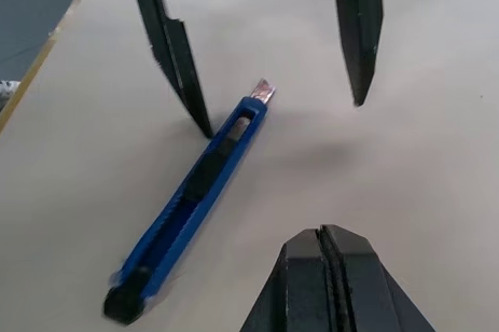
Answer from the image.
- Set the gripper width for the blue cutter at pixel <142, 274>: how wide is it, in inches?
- The blue cutter at pixel <142, 274>: about 0.6 inches.
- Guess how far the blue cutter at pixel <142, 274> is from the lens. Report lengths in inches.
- Looks like 6.1 inches.
